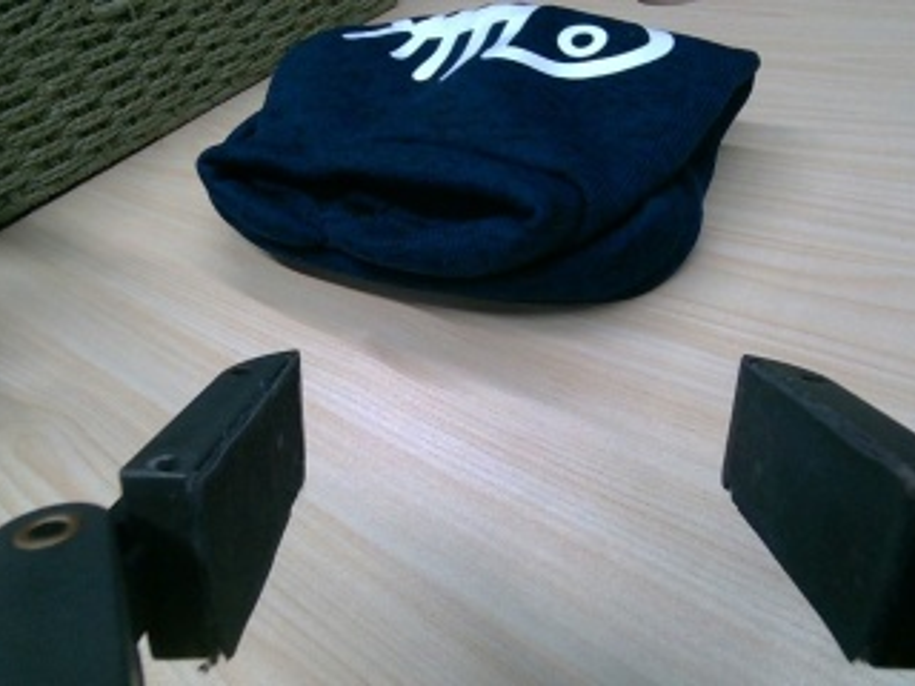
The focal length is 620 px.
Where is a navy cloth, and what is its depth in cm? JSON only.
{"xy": [470, 155], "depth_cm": 20.4}
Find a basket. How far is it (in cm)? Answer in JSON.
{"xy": [35, 87], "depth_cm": 32.2}
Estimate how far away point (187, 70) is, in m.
0.381
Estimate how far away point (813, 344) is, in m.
0.187
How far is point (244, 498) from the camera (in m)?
0.074
